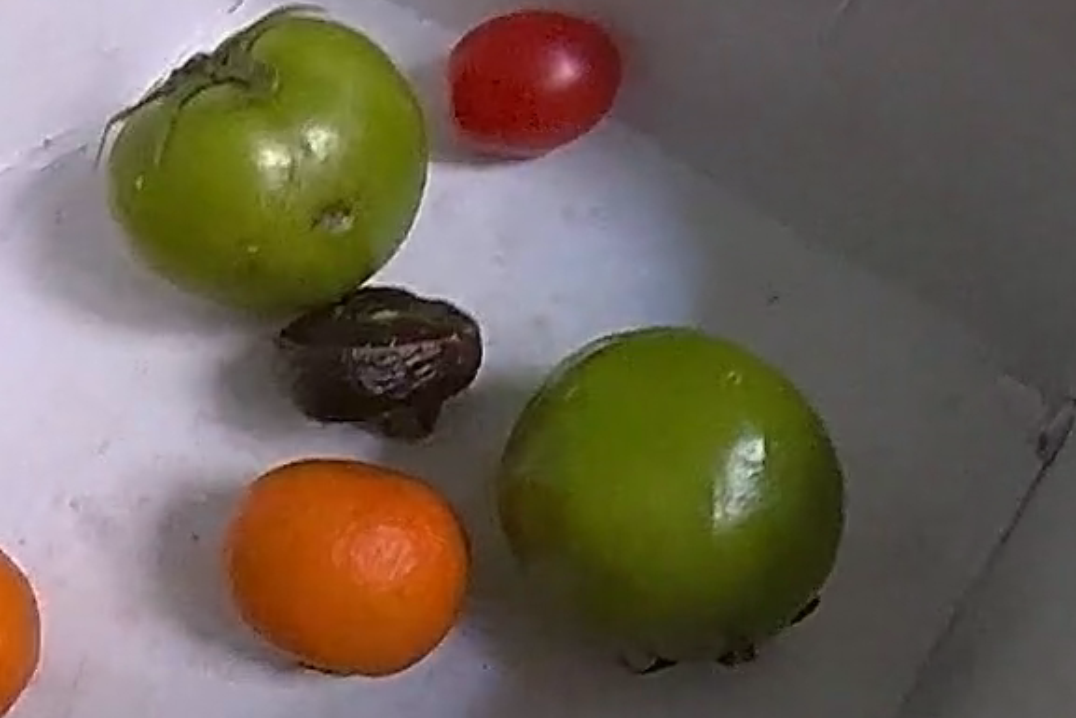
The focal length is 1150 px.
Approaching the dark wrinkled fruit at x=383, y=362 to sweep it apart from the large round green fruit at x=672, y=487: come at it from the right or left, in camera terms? Right.
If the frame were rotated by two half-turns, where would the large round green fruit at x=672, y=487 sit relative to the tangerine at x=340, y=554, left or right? Right.
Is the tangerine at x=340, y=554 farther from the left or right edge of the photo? Right.
